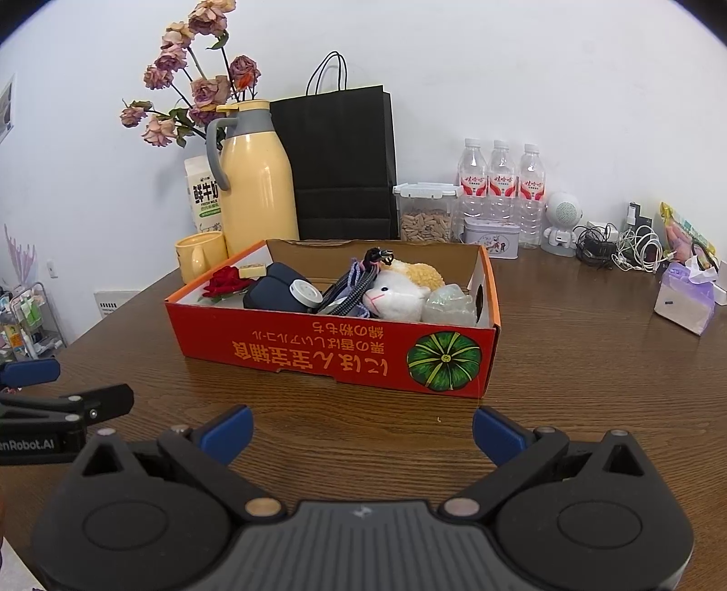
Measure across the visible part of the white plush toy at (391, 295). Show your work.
Actual span ≈ 5.4 cm
Opposite edges: (372, 286), (421, 311)
Span in pixels = √((421 - 372)² + (311 - 286)²) = 55 px
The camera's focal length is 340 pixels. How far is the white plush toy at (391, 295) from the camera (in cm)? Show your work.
Depth = focal length × actual span / span in pixels = 340 × 5.4 / 55 = 33.4 cm
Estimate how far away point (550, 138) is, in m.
0.561
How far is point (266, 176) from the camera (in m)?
0.510
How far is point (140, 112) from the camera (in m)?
0.520
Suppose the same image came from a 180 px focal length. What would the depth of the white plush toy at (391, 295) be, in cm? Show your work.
Depth = focal length × actual span / span in pixels = 180 × 5.4 / 55 = 17.7 cm
